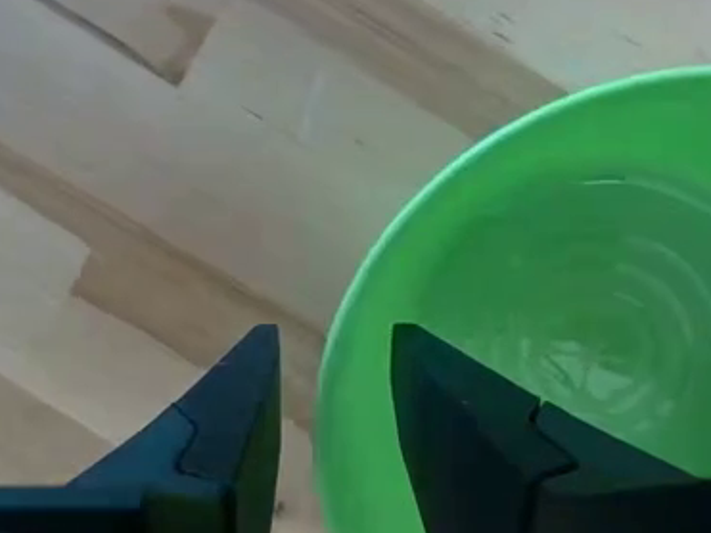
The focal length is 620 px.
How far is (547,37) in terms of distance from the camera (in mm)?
137

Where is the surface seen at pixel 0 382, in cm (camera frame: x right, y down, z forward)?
(-9.4, 3.1, 15.5)

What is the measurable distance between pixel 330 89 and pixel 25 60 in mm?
73

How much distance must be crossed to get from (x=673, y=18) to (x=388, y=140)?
0.064 metres

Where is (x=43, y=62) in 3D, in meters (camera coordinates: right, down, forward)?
(-0.074, -0.048, 0.139)

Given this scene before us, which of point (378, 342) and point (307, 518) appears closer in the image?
point (378, 342)

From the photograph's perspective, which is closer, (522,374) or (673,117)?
(673,117)

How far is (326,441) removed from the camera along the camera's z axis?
11.8cm

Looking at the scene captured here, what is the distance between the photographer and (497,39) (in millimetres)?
137

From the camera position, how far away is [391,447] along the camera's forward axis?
0.132 meters

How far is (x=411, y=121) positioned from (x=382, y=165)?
1.2 centimetres

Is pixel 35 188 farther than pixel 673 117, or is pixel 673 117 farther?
pixel 35 188

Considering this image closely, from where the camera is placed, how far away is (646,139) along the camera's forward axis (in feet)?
0.411

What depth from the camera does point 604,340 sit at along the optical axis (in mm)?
148

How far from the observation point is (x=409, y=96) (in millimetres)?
140

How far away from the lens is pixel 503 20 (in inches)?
5.37

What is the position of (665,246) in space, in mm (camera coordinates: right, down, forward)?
(66, -4, 142)

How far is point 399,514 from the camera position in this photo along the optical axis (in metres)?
0.128

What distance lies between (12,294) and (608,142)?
5.60 inches

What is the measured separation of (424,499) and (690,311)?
0.282 feet

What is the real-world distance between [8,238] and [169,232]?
42 mm
